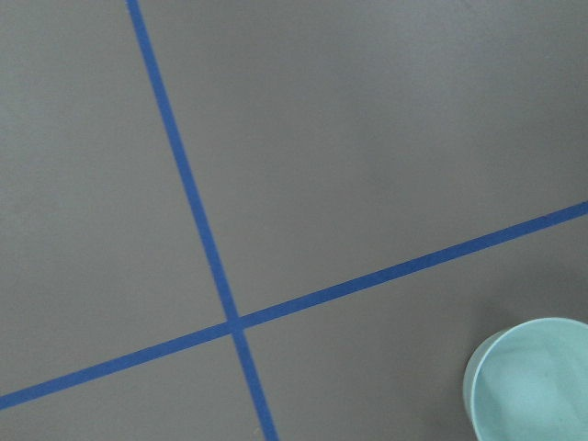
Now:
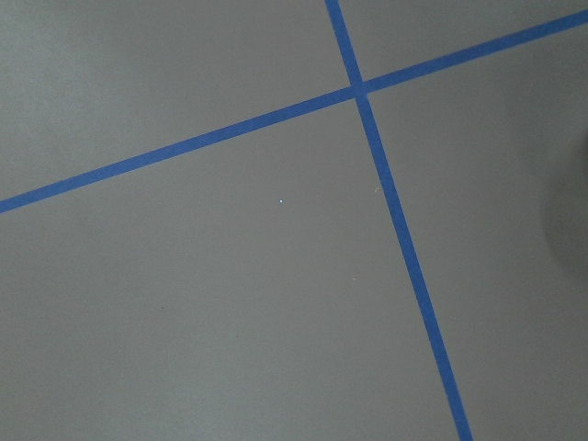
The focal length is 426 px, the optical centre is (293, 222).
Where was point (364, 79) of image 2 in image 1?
[240, 314]
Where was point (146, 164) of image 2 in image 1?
[9, 406]
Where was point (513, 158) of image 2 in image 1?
[390, 396]
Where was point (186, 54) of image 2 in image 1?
[59, 288]
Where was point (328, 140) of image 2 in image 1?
[203, 378]
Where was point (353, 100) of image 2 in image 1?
[229, 336]
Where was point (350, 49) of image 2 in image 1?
[226, 284]
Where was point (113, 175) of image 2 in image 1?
out of view
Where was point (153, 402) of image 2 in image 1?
out of view
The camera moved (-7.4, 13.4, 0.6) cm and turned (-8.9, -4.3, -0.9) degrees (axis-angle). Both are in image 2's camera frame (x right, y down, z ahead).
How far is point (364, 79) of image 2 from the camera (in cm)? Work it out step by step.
Same point in image 1: (240, 314)
Lens distortion: small
Corrected for the turn = (240, 314) rotated by (8.9, 4.3, 0.9) degrees = (272, 246)
Parallax in y = 246 - 79 = 167 px
Pixels from centre = 246 - 222 = 24 px
Depth = (focal length * move down - pixels from centre * move ahead) / parallax = (426 * 13.4 - 24 * 0.6) / 167 = (5708.4 - 14.4) / 167 = 5694 / 167 = 34.1 cm
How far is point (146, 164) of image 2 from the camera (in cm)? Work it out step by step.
Same point in image 1: (9, 406)
Lens distortion: small
Corrected for the turn = (9, 406) rotated by (8.9, 4.3, 0.9) degrees = (64, 322)
Parallax in y = 322 - 164 = 158 px
Pixels from centre = 322 - 222 = 100 px
Depth = (focal length * move down - pixels from centre * move ahead) / parallax = (426 * 13.4 - 100 * 0.6) / 158 = (5708.4 - 60) / 158 = 5648.4 / 158 = 35.7 cm
